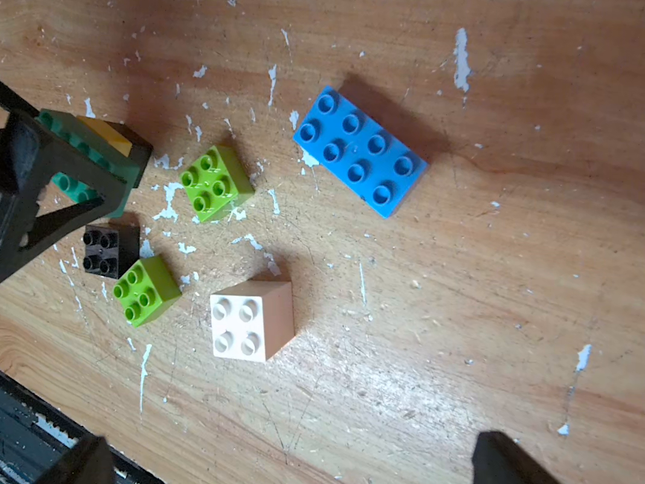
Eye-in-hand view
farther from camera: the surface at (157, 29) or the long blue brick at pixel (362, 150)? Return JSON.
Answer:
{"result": "surface at (157, 29)"}
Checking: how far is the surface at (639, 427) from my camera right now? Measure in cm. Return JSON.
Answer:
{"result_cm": 19.2}
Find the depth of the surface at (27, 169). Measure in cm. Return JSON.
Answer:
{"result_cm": 16.2}
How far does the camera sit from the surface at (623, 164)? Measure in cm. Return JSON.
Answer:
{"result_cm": 18.4}
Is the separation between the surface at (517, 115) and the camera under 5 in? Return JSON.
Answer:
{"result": false}
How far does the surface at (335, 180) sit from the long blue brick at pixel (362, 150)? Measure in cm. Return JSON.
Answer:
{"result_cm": 3.2}
